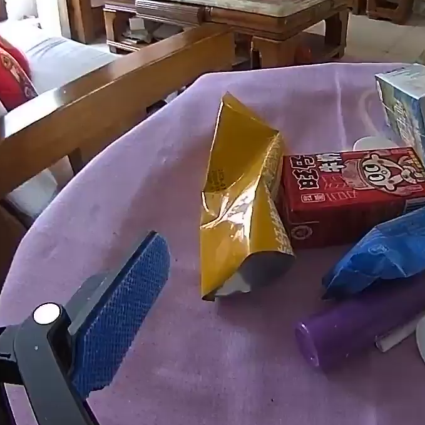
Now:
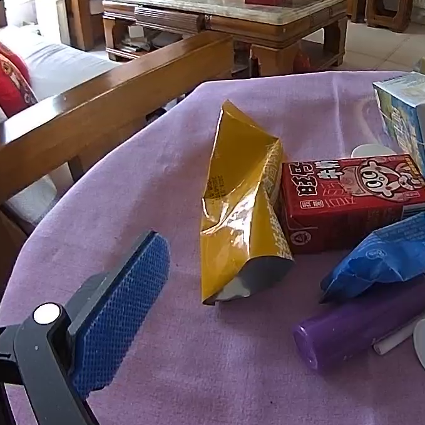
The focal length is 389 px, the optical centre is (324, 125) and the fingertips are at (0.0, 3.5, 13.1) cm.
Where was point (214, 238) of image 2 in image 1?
[214, 233]
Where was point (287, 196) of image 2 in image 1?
[288, 190]
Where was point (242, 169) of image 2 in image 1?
[242, 162]
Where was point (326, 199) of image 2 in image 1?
[328, 193]
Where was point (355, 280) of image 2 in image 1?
[358, 276]
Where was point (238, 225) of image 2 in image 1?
[238, 219]
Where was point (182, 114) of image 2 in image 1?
[182, 107]
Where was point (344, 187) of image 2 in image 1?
[346, 180]
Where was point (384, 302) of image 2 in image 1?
[386, 298]
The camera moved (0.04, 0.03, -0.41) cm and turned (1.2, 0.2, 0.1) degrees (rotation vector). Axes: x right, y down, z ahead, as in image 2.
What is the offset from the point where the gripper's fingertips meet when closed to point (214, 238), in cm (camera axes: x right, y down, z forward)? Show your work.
In image 1: (214, 233)
Lens distortion: too large to triangulate
Depth by eye ≈ 20.2 cm
Right of the camera ≈ -6.1 cm
Down from the camera ≈ 6.3 cm
Offset = (right, down, depth) - fingertips = (-6.1, 6.3, 20.2) - (0.0, 3.5, 13.1) = (-6.1, 2.8, 7.1) cm
Between the fingers? no
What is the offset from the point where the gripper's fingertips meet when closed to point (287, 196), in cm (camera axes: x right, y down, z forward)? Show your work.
In image 1: (288, 190)
Lens distortion: small
With the camera's turn undone = (288, 190) rotated by (-1.2, -0.2, -0.1) degrees = (287, 198)
Parallax in y = 198 - 196 = 2 px, too small to triangulate
Depth by eye ≈ 21.7 cm
Right of the camera = (x - centre x) * depth / focal length = (287 - 324) * 21.7 / 389 = -2.1 cm
Down from the camera = (y - centre y) * depth / focal length = (196 - 125) * 21.7 / 389 = 4.0 cm
Offset = (right, down, depth) - fingertips = (-2.1, 4.0, 21.7) - (0.0, 3.5, 13.1) = (-2.1, 0.5, 8.6) cm
Between the fingers? no
